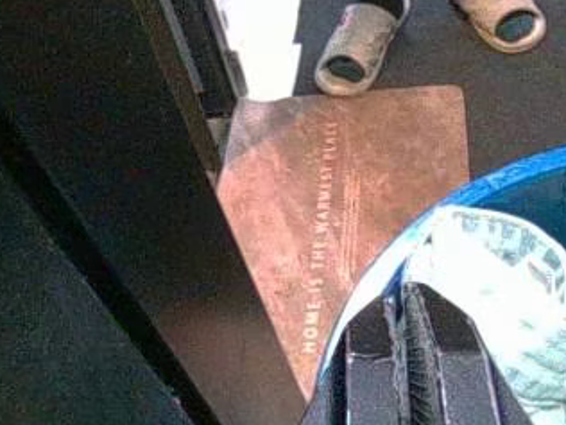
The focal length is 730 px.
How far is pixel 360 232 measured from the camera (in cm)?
104.2

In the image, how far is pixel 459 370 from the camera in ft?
0.272

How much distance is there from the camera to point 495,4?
1.237 m

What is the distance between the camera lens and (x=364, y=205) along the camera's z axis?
3.519 feet

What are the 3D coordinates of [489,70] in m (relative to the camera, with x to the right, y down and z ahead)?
(0.344, -0.234, 1.210)

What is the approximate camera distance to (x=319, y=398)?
0.085 meters

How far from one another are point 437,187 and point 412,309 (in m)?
0.986

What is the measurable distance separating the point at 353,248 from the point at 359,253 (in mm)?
12

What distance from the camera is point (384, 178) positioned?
1099mm

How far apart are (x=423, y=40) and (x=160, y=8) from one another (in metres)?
0.513

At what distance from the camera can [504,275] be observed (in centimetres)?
28.4

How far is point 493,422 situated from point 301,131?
113.4 cm

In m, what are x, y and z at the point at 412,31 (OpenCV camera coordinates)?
(0.234, -0.325, 1.319)

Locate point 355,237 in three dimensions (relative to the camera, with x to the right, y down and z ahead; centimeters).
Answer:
(10.3, 3.6, 103.6)

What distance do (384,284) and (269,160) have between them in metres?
0.851

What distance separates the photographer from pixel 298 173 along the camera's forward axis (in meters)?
1.141

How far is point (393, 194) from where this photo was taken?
3.525 ft
